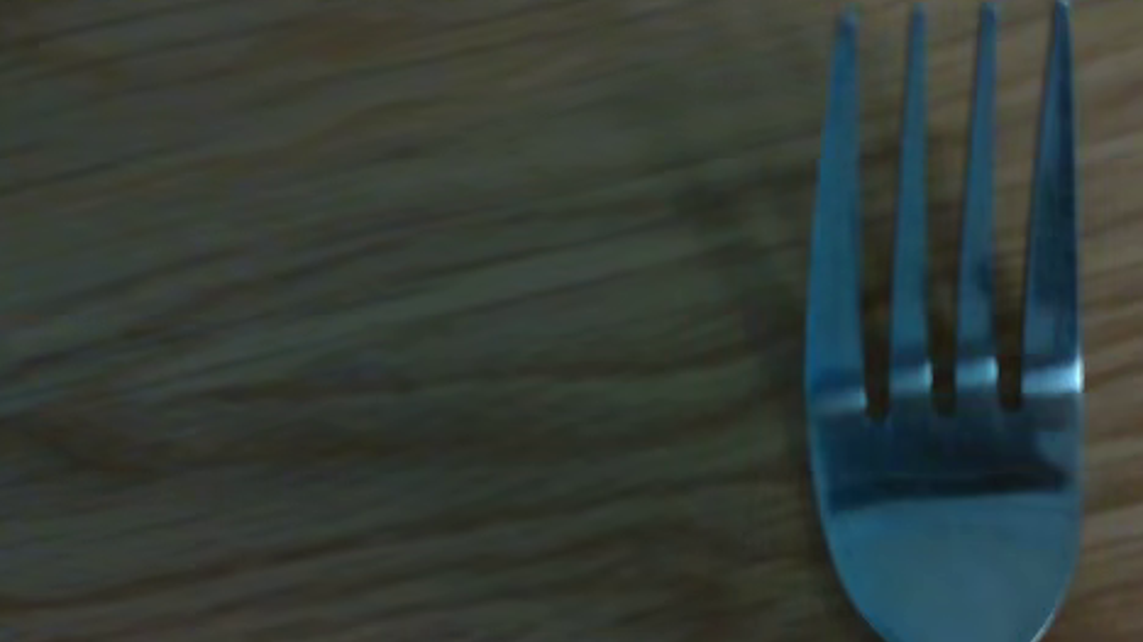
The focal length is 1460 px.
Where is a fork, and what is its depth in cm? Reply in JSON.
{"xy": [948, 506], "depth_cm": 14.3}
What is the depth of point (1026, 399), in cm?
14.4
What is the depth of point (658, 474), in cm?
15.0
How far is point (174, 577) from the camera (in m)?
0.15
